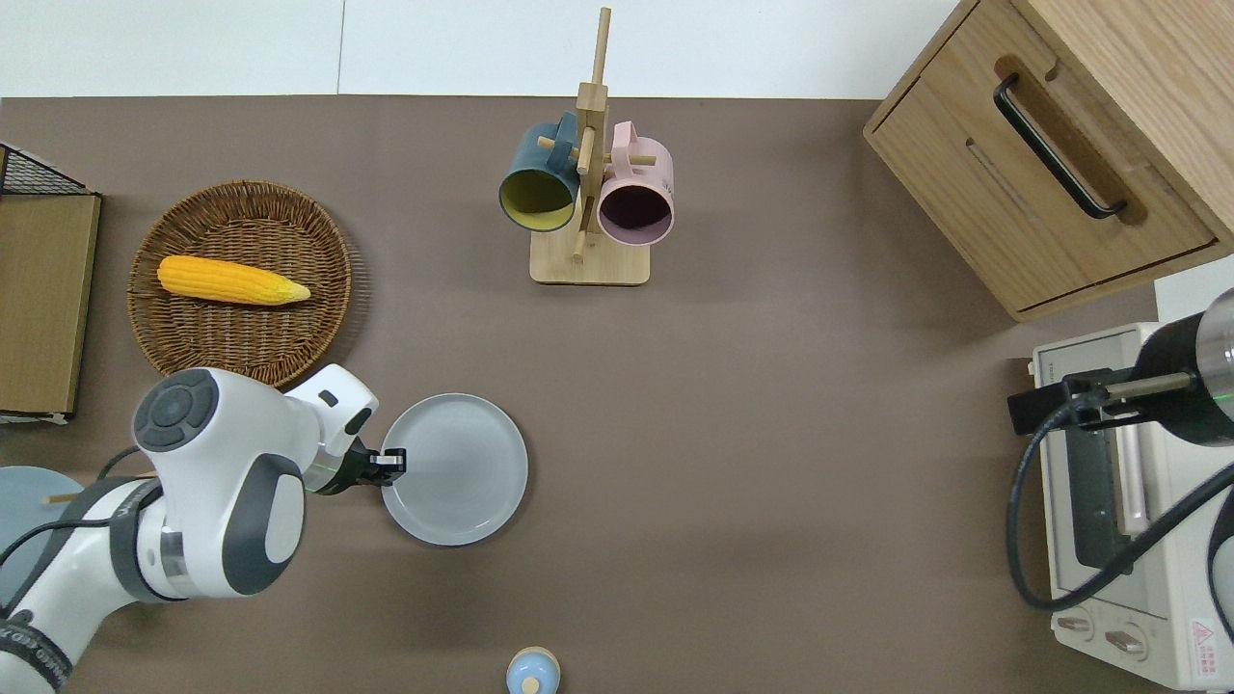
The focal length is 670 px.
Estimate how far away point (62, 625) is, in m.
0.478
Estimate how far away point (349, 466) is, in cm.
68.3
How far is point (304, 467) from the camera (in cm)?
60.5
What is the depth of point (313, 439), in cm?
60.8
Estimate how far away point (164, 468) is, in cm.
49.0
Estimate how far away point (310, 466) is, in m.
0.612
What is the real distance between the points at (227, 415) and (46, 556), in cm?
16.7
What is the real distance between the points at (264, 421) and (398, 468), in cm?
21.8
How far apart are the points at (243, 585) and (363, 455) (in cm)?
21.0
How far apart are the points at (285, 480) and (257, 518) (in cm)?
4.0
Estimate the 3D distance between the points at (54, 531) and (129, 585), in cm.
7.2
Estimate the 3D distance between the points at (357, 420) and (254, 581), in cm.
17.6
